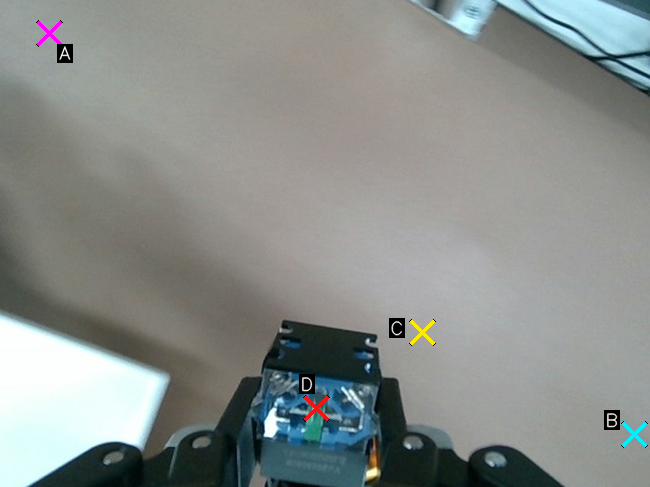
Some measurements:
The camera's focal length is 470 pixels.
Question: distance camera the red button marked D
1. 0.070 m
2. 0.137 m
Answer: 2

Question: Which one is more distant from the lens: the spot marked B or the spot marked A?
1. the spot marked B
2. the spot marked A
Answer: 2

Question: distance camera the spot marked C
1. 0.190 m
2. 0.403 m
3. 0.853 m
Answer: 2

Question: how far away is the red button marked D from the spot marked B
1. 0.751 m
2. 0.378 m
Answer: 2

